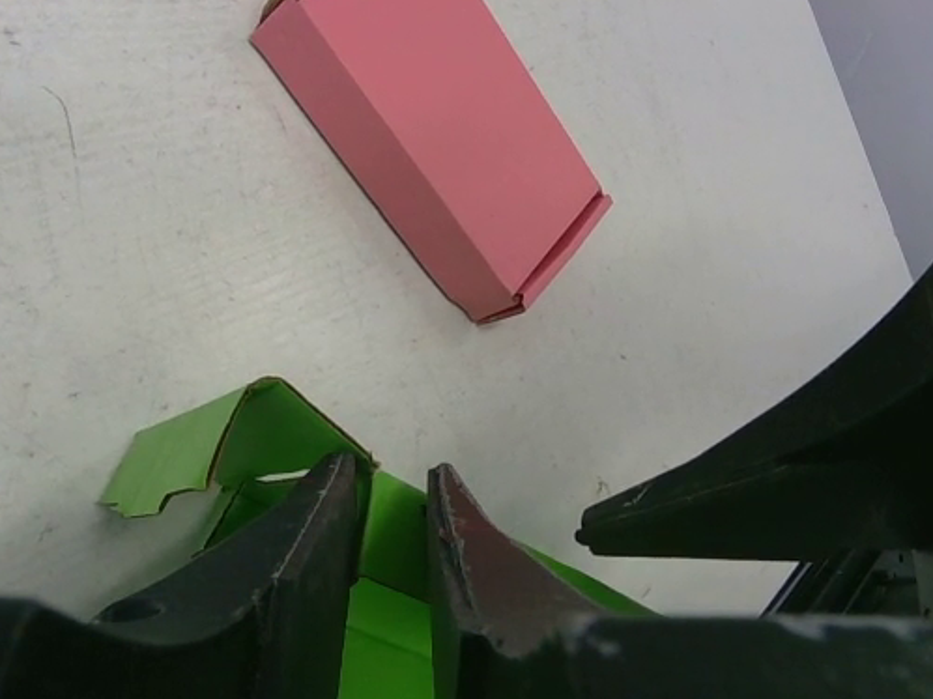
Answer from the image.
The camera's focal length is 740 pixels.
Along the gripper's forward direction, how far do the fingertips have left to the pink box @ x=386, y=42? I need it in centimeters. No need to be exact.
approx. 16 cm

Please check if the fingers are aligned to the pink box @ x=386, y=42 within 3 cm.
yes

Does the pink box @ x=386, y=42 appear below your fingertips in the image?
no

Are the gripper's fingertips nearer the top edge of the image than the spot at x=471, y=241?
no

